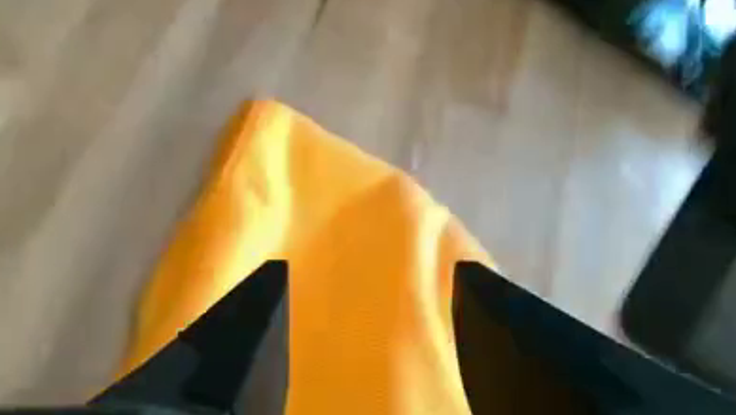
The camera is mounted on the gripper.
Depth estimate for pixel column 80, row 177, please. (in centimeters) Depth: 22.8 centimeters.
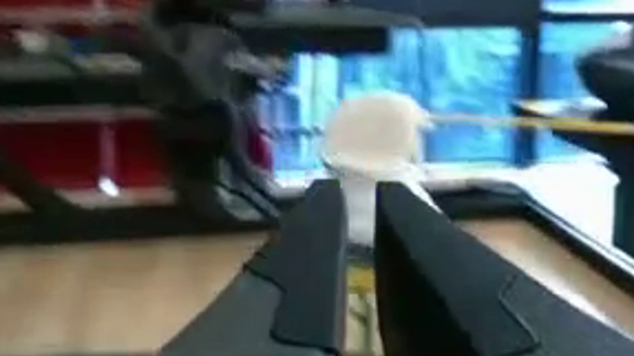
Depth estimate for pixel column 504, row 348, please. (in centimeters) Depth: 6.4 centimeters.
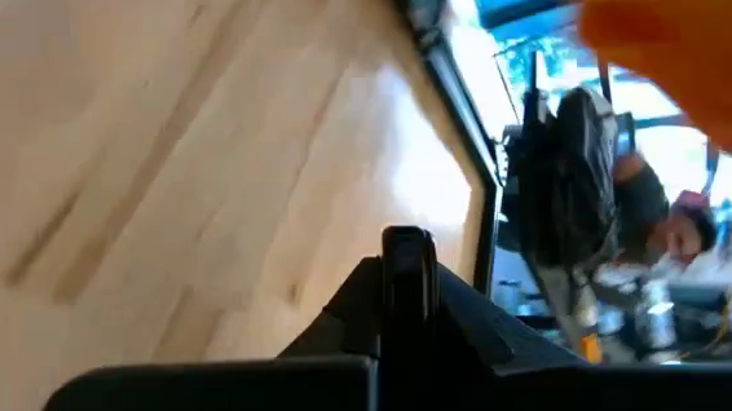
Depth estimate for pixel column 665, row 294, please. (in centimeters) Depth: 293.0 centimeters.
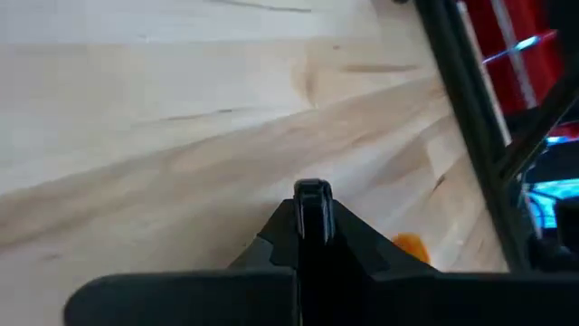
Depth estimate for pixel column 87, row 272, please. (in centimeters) Depth: 8.3 centimeters.
